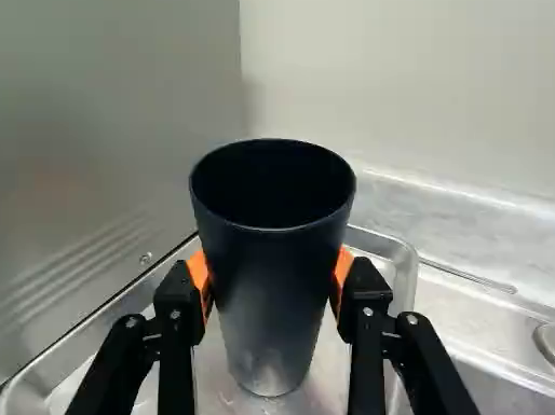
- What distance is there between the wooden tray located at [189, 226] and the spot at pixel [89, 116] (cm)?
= wooden tray not visible
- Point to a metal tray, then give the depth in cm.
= [407, 277], 27.3 cm
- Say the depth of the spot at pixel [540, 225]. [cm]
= 26.7
